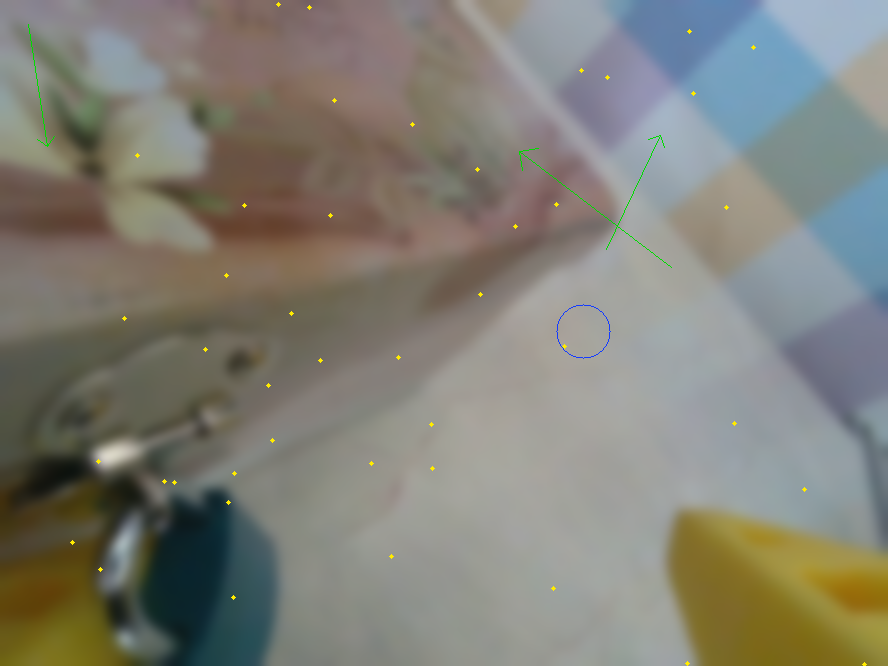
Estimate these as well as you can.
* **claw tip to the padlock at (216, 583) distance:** 37 mm
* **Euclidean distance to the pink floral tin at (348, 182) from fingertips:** 60 mm
